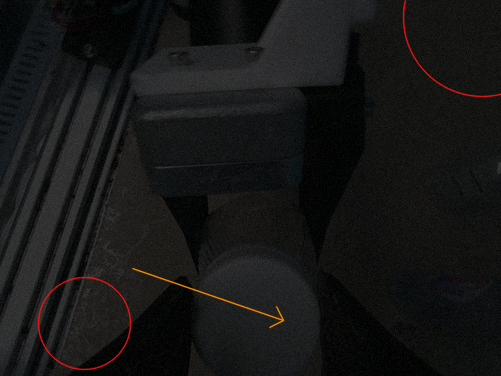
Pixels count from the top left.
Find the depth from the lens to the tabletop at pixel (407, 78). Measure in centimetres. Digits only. 45.2
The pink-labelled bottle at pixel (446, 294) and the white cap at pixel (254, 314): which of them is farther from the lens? pink-labelled bottle
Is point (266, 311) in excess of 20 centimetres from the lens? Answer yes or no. no
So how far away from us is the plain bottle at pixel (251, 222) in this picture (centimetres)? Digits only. 14.0
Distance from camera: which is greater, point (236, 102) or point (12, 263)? point (12, 263)
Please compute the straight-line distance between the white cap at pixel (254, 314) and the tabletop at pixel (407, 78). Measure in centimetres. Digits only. 47.4
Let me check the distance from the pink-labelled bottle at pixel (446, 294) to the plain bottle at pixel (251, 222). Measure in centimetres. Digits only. 25.2
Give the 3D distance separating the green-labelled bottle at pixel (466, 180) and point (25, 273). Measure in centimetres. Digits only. 50.8
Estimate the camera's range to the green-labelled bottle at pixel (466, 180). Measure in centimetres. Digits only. 35.7
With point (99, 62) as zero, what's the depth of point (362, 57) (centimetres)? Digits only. 7.2
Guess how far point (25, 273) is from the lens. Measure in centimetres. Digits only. 32.9
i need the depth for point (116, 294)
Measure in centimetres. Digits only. 33.9
